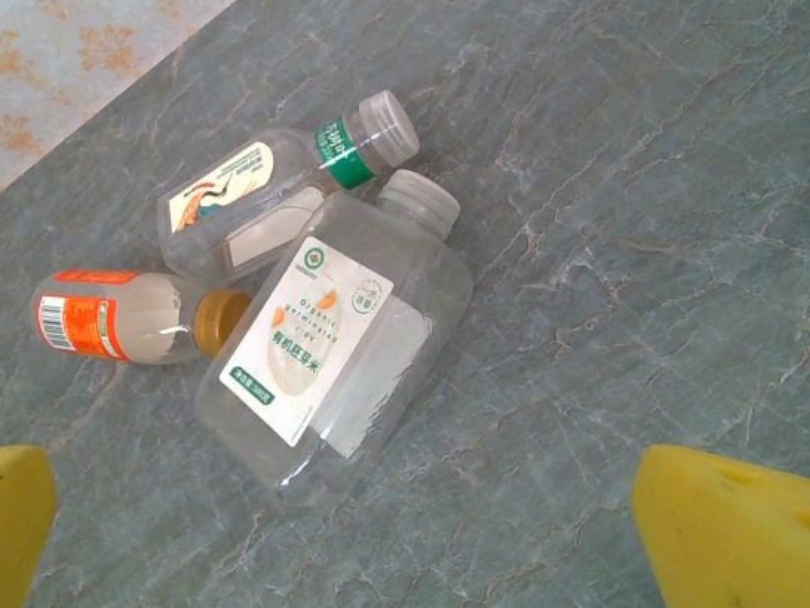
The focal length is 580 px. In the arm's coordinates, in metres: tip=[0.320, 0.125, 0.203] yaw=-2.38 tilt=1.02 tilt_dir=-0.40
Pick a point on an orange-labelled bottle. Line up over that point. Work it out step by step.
Orange-labelled bottle: at (116, 319)
Going straight down, the gripper lands at: (586, 506)
Gap right in the picture: about -0.237 m
Gap up in the picture: about 0.105 m
Picture right, in the arm's axes = (cos(yaw), sin(yaw)) = (cos(-2.38), sin(-2.38)) = (-0.724, -0.690)
Picture up, in the arm's axes = (-sin(yaw), cos(yaw)) = (0.690, -0.724)
Move = gap right * picture right + gap up * picture up = -0.237 * (-0.724, -0.690) + 0.105 * (0.690, -0.724) = (0.244, 0.088) m
Goal = tip + move = (0.320, 0.125) + (0.244, 0.088) = (0.564, 0.213) m
Length of the move = sqrt(0.244^2 + 0.088^2) = 0.259 m
Lined up before the move (within 0.02 m)? 0.259 >= 0.02, so no
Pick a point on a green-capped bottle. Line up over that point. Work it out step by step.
Green-capped bottle: at (269, 186)
Going straight down, the gripper lands at: (586, 506)
Gap right in the picture: about -0.127 m
Gap up in the picture: about 0.162 m
Picture right, in the arm's axes = (cos(yaw), sin(yaw)) = (cos(-2.38), sin(-2.38)) = (-0.724, -0.690)
Picture up, in the arm's axes = (-sin(yaw), cos(yaw)) = (0.690, -0.724)
Move = gap right * picture right + gap up * picture up = -0.127 * (-0.724, -0.690) + 0.162 * (0.690, -0.724) = (0.204, -0.030) m
Goal = tip + move = (0.320, 0.125) + (0.204, -0.030) = (0.524, 0.095) m
Length of the move = sqrt(0.204^2 + (-0.030)^2) = 0.206 m
Lined up before the move (within 0.02 m)? 0.206 >= 0.02, so no
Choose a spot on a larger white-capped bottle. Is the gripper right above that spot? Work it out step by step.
Larger white-capped bottle: at (336, 334)
Going straight down, the gripper lands at: (586, 506)
Gap right in the picture: about -0.087 m
Gap up in the picture: about 0.074 m
Picture right, in the arm's axes = (cos(yaw), sin(yaw)) = (cos(-2.38), sin(-2.38)) = (-0.724, -0.690)
Picture up, in the arm's axes = (-sin(yaw), cos(yaw)) = (0.690, -0.724)
Move = gap right * picture right + gap up * picture up = -0.087 * (-0.724, -0.690) + 0.074 * (0.690, -0.724) = (0.114, 0.006) m
Goal = tip + move = (0.320, 0.125) + (0.114, 0.006) = (0.434, 0.131) m
Length of the move = sqrt(0.114^2 + 0.006^2) = 0.114 m
Lined up (within 0.02 m)? 0.114 >= 0.02, so no
